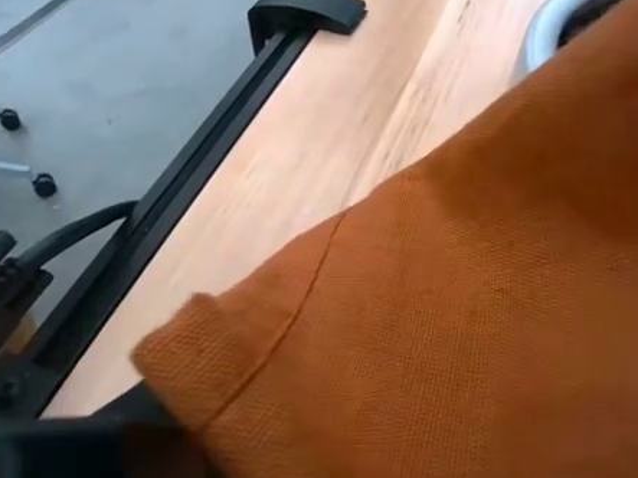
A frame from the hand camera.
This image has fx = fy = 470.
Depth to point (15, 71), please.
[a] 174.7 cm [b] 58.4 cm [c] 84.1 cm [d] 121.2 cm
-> a
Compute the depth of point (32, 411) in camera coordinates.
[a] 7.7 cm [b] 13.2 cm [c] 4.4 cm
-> b
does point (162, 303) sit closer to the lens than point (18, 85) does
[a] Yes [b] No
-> a
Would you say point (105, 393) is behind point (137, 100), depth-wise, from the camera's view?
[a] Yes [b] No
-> b
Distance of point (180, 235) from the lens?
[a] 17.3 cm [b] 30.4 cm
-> a
